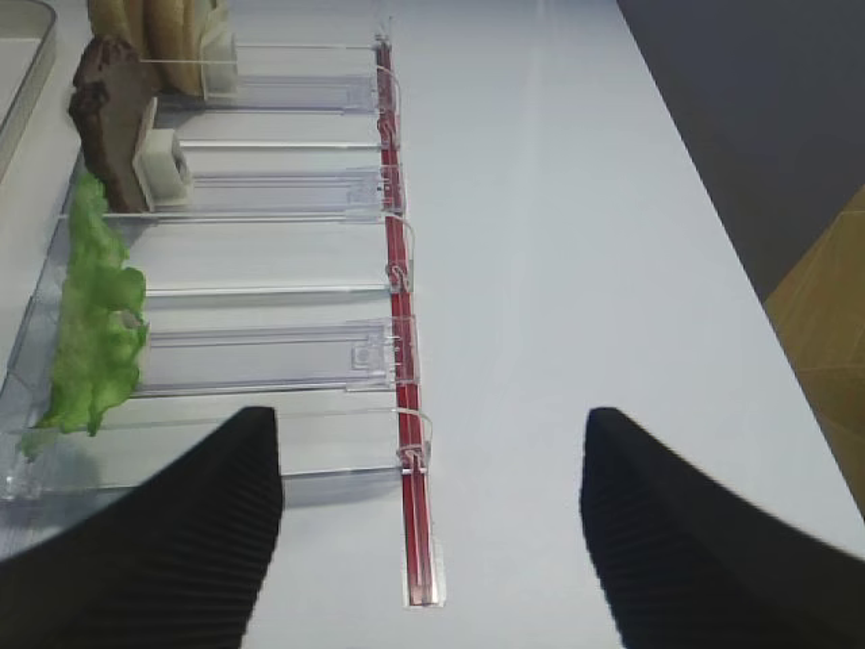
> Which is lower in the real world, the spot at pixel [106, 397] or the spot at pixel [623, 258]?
Of the spot at pixel [106, 397] and the spot at pixel [623, 258], the spot at pixel [623, 258] is lower.
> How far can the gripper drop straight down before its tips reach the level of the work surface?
The tool tip's height over the work surface is 17.0 centimetres.
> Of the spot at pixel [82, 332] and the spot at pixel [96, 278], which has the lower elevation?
Of the spot at pixel [82, 332] and the spot at pixel [96, 278], the spot at pixel [82, 332] is lower.
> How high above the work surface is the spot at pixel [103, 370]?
Relative to the work surface, the height of the spot at pixel [103, 370] is 6.7 centimetres.
